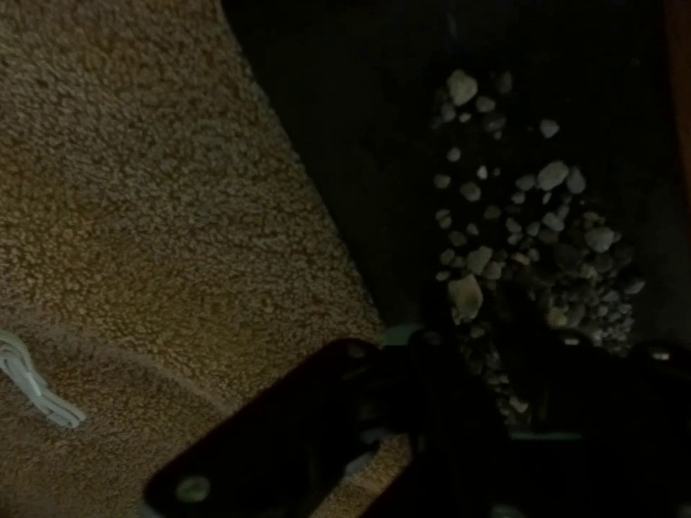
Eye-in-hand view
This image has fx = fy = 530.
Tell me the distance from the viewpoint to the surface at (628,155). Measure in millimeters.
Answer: ~154 millimeters
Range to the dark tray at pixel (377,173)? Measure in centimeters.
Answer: ~16.3 centimeters
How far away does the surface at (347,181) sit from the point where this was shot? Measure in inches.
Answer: ~6.6 inches
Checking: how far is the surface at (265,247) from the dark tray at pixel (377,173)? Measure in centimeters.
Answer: ~4.8 centimeters
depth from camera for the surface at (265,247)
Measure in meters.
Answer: ~0.183 meters
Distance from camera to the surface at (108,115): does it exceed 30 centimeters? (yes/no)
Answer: no
